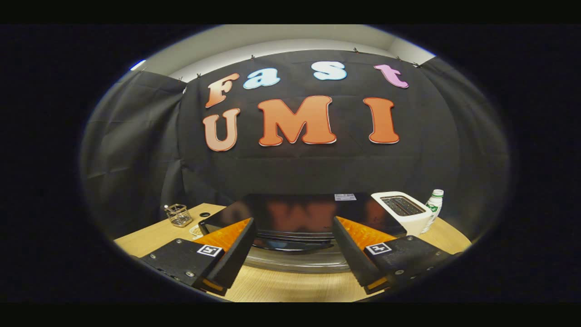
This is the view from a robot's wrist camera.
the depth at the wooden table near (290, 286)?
About 20.4 centimetres

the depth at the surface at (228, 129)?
About 70.5 centimetres

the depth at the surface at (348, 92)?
About 44.3 centimetres

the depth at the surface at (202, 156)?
About 79.4 centimetres

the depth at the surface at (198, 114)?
About 70.6 centimetres

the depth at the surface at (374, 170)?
About 51.9 centimetres

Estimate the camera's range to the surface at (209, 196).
About 87.1 centimetres

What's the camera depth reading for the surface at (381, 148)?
About 47.1 centimetres

